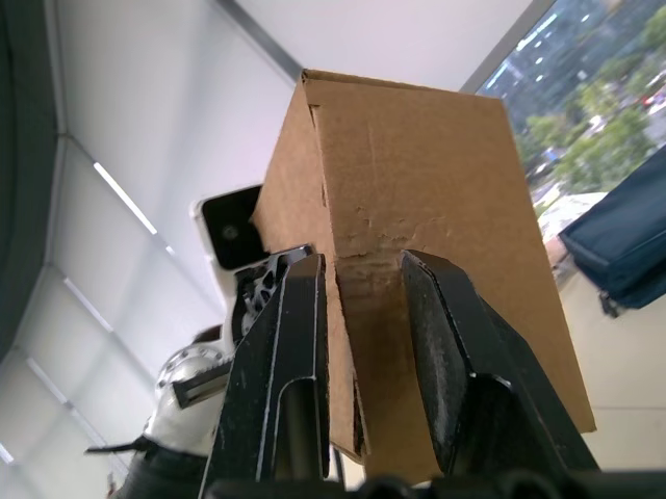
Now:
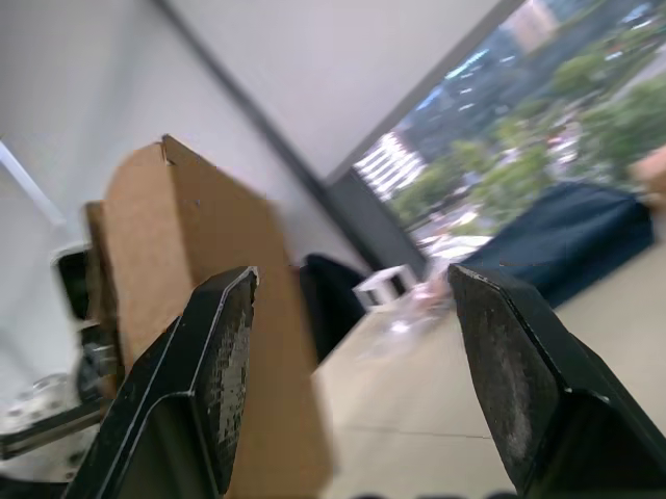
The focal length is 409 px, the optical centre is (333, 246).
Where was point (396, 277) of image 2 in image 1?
hidden
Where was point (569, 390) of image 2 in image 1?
on the gripper
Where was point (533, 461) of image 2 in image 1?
on the gripper
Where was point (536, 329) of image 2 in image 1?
on the gripper
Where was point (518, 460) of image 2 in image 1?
on the gripper
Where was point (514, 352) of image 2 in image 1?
on the gripper
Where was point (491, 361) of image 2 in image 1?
on the gripper
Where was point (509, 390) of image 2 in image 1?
on the gripper
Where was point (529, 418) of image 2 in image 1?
on the gripper
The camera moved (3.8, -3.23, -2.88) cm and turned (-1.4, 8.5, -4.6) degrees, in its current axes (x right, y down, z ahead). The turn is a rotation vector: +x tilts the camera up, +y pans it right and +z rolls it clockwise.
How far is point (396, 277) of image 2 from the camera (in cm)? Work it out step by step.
Match in image 1: hidden, so can't triangulate
Depth ≈ 72.7 cm
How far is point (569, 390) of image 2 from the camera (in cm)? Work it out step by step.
Match in image 1: it moves with the camera, so can't triangulate
Depth ≈ 5.8 cm
